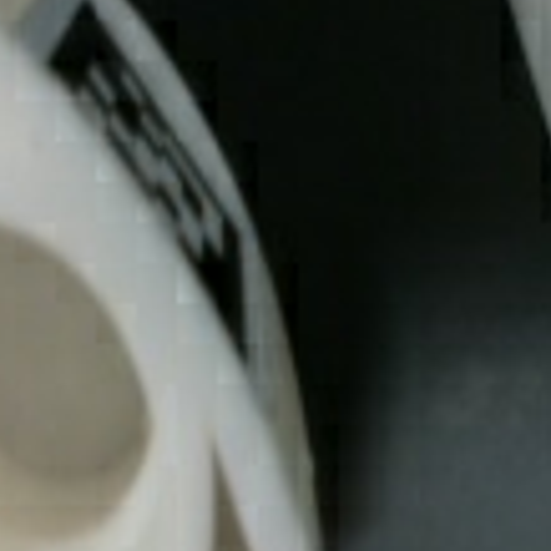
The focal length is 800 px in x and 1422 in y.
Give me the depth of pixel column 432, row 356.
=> Approx. 0.095m
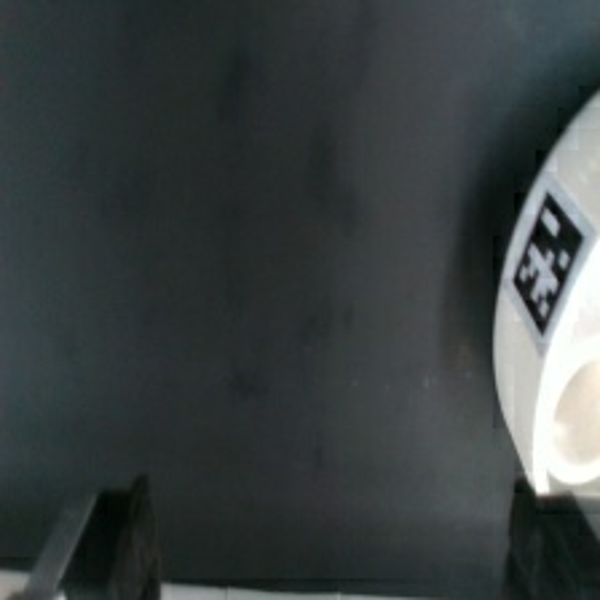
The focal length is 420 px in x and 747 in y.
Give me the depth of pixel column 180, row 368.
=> Approx. 0.156m
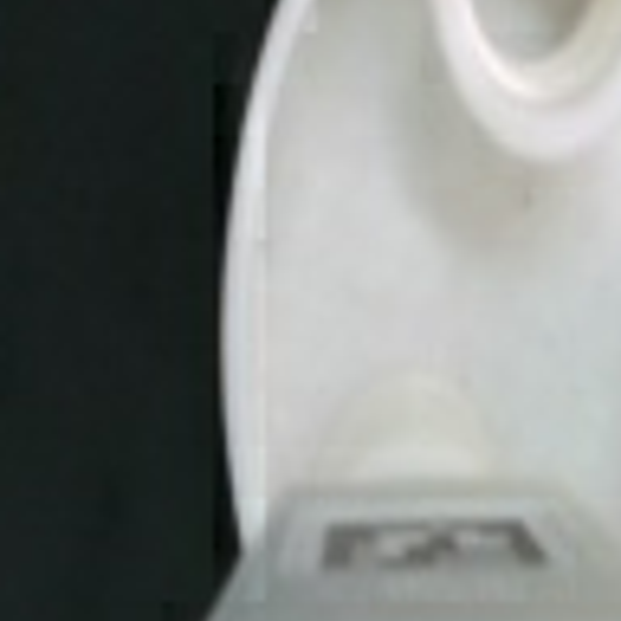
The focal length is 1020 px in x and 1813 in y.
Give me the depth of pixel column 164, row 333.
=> Approx. 0.171m
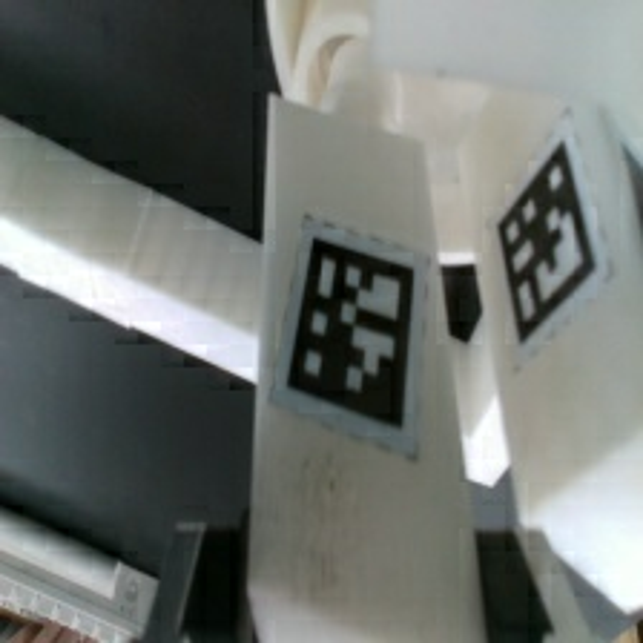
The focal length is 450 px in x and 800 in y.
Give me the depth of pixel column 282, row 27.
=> Approx. 0.128m
